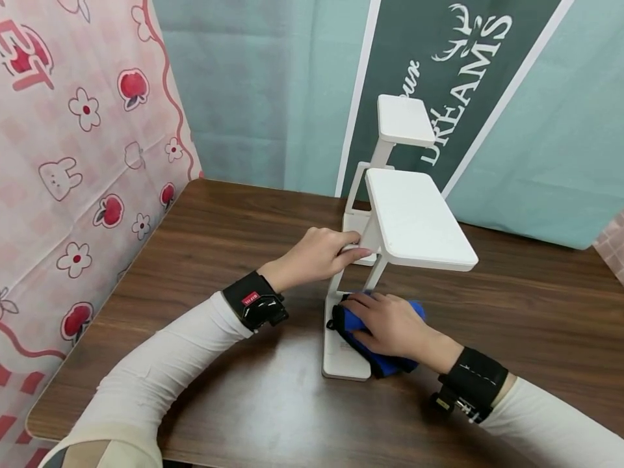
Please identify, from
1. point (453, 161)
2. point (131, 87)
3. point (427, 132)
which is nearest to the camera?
point (427, 132)

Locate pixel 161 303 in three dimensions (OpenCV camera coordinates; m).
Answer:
(-0.262, 0.133, 0.510)

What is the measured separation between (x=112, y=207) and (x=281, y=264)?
35.8 centimetres

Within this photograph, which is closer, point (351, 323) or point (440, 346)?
point (440, 346)

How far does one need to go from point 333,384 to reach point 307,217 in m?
0.394

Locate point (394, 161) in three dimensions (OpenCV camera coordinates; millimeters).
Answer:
(160, -157, 587)

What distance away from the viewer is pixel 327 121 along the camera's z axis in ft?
2.004

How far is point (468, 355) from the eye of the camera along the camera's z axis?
0.379 m

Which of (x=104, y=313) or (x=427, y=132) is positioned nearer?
(x=427, y=132)

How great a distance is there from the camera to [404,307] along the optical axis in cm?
44.8

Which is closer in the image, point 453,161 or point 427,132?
point 427,132

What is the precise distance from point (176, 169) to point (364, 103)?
46.3cm

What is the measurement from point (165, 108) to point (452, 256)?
25.04 inches

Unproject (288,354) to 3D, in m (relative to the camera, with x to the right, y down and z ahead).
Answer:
(-0.037, 0.211, 0.473)

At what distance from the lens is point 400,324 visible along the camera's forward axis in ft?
1.366

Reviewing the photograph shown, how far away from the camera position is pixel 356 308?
0.456m

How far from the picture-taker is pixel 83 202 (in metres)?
0.460

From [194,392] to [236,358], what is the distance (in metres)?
0.073

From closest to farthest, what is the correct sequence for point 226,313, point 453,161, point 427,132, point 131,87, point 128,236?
point 226,313 < point 427,132 < point 131,87 < point 128,236 < point 453,161

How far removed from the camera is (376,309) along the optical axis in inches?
17.40

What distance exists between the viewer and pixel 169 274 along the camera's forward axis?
1.815 feet

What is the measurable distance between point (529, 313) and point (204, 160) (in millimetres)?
771

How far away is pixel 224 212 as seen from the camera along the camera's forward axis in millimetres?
682
